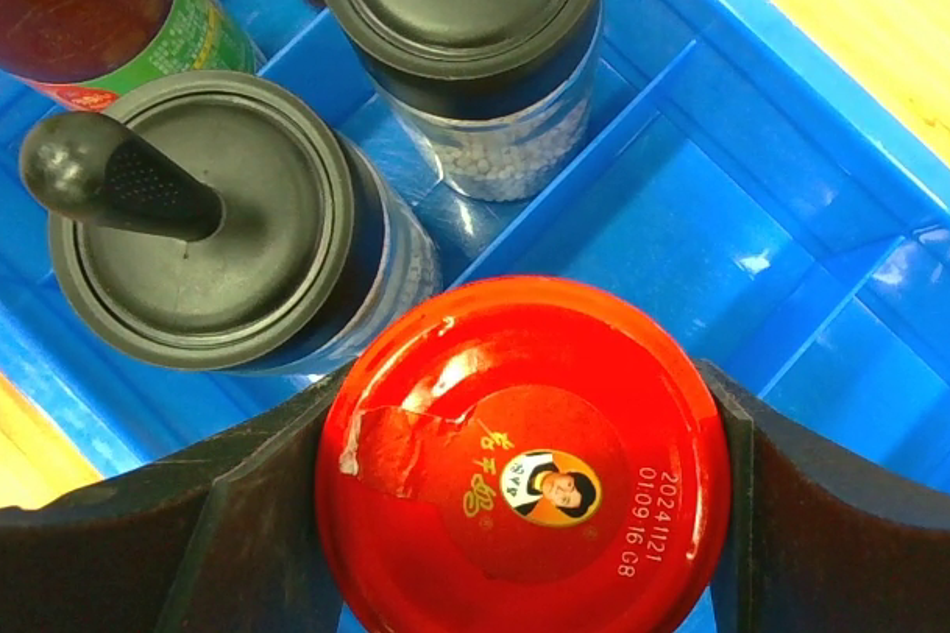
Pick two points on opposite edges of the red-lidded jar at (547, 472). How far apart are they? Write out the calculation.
True size: about 5.3 cm
Endpoints: (317, 472), (729, 472)
Size in the image = 729 - 317 = 412 px
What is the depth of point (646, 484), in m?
0.099
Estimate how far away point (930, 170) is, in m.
0.168
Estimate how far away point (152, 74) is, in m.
0.171
